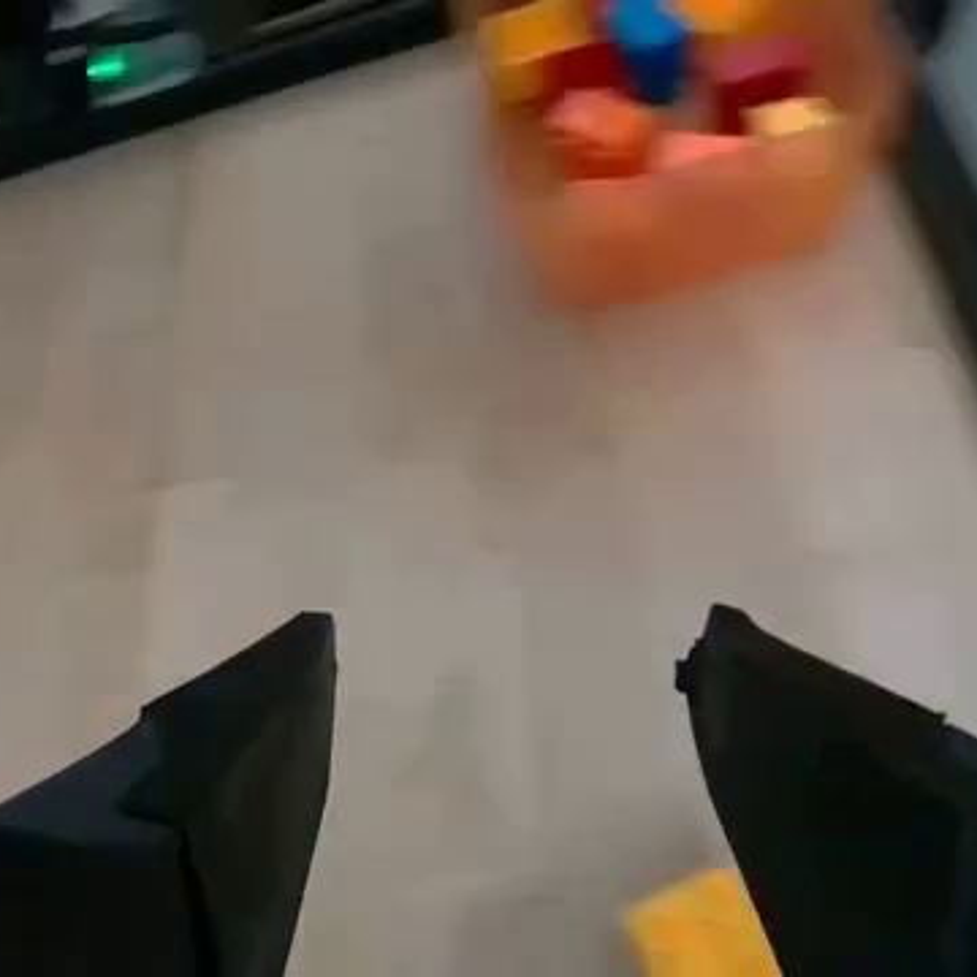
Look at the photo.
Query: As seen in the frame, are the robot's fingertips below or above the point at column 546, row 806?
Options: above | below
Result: above
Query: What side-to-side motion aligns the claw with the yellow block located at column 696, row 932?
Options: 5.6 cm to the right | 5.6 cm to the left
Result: 5.6 cm to the right
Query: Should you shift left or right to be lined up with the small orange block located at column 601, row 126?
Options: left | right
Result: right
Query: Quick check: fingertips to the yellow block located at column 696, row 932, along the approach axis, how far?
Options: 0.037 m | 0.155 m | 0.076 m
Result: 0.076 m
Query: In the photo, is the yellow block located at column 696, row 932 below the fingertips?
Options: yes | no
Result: yes
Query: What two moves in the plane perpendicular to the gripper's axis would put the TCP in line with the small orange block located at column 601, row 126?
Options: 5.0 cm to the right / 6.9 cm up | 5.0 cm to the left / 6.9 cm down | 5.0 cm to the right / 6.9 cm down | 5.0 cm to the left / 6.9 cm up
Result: 5.0 cm to the right / 6.9 cm up
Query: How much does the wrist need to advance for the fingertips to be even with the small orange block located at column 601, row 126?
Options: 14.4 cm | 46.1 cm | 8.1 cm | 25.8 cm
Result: 25.8 cm
